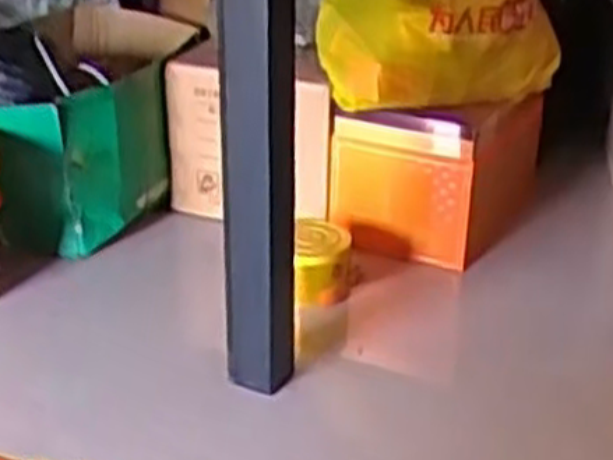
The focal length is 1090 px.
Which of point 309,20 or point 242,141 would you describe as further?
point 309,20

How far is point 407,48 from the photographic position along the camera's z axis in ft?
5.64

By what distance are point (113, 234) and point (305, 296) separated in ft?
1.29

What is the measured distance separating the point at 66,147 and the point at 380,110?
515 mm

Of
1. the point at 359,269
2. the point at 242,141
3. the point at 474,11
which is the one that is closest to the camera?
the point at 242,141

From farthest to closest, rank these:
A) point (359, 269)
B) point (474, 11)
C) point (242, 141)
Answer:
1. point (359, 269)
2. point (474, 11)
3. point (242, 141)

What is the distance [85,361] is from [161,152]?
0.39 m

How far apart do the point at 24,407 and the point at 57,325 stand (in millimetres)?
151

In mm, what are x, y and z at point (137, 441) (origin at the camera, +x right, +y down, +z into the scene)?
(-293, 366, 1851)

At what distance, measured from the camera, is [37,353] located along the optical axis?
5.765 ft

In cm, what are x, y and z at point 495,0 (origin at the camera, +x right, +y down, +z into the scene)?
(29.2, -35.5, 172.3)

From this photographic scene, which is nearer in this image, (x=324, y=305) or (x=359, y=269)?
(x=324, y=305)

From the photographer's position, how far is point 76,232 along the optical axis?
1833 millimetres

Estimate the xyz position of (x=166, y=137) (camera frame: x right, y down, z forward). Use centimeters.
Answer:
(-24.5, -16.2, 191.1)

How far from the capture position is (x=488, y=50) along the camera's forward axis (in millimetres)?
1766

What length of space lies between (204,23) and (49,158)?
432mm

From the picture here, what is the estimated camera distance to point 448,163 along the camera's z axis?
181.5 cm

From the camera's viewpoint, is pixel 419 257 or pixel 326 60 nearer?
pixel 326 60

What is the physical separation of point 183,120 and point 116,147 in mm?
131

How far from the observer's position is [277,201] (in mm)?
1350

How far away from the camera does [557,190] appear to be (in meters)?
2.17

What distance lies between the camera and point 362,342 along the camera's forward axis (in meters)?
1.83

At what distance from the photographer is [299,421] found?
1.88 m
